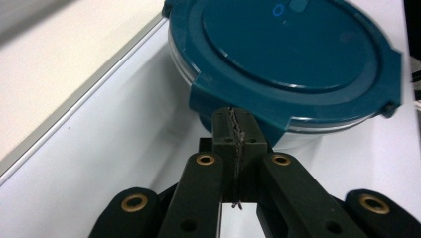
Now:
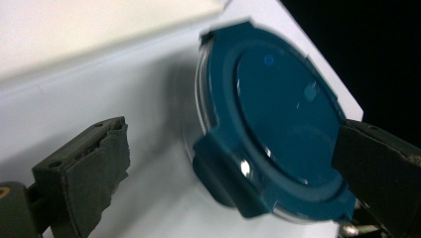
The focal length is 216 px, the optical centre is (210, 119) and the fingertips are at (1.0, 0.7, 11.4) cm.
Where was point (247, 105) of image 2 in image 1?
[226, 47]
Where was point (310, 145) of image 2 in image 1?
[324, 52]
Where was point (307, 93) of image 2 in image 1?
[293, 5]
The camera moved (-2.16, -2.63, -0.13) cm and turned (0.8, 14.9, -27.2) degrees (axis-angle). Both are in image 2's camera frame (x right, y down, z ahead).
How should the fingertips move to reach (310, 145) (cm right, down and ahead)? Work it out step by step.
Same point in image 1: (324, 52)
Lens distortion: small
With the camera's turn undone = (324, 52) rotated by (-0.8, -14.9, 27.2) degrees = (276, 103)
Shift in y = 103 - 145 = -42 px
Pixels from centre = 103 - 119 = -16 px
Depth = (focal length * move down - pixels from centre * move ahead) / shift = (216 * (-2.63) - (-16) * (-0.13)) / (-42) = (-568.08 - 2.08) / (-42) = -570.16 / (-42) = 13.6 cm
Right of the camera = (x - centre x) * depth / focal length = (310 - 210) * 13.6 / 216 = 6.3 cm
Down from the camera = (y - centre y) * depth / focal length = (145 - 119) * 13.6 / 216 = 1.6 cm
Offset = (right, down, depth) - fingertips = (6.3, 1.6, 13.6) - (1.0, 0.7, 11.4) = (5.3, 0.9, 2.2) cm
Would the fingertips close on that exact spot? no
